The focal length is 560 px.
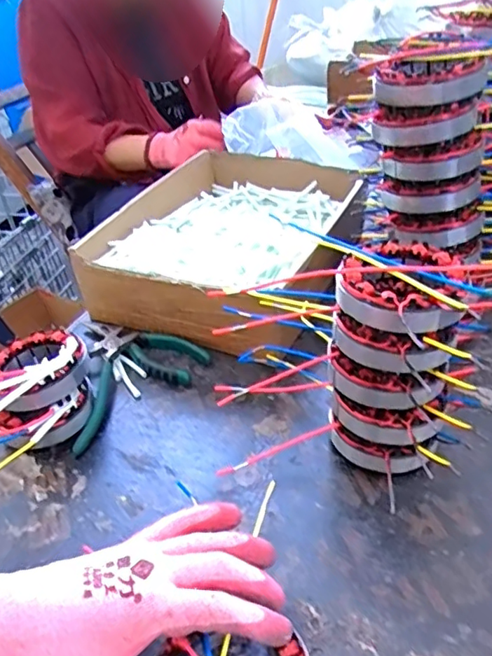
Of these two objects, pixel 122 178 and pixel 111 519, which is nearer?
pixel 111 519

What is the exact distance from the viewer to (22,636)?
11.06 inches

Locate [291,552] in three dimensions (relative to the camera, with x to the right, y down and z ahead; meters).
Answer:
(0.032, 0.159, 0.399)

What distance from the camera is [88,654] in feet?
0.94

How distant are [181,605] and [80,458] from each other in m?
0.21

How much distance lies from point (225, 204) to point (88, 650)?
575 millimetres

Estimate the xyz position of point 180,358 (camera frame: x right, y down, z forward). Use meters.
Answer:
(-0.067, 0.031, 0.572)

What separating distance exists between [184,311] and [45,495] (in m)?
0.21

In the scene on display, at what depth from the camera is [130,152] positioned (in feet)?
3.20

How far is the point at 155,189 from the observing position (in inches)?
27.15

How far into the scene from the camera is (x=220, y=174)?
2.563 ft

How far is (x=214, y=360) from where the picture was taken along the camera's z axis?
0.56 metres

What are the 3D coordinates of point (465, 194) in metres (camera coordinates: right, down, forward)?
(0.194, -0.118, 0.502)

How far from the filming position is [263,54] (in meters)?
1.86

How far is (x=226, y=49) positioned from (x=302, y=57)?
45.6 cm

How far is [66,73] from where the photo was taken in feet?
3.22

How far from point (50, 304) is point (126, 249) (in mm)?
642

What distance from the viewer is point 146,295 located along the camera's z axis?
57.1 centimetres

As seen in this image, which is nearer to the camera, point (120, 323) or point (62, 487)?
point (62, 487)

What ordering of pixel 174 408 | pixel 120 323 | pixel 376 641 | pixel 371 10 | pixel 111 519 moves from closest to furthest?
1. pixel 376 641
2. pixel 111 519
3. pixel 174 408
4. pixel 120 323
5. pixel 371 10

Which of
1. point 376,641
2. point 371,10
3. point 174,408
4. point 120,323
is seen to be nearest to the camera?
point 376,641

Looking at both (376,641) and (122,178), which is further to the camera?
(122,178)

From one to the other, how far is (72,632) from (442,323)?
278 mm
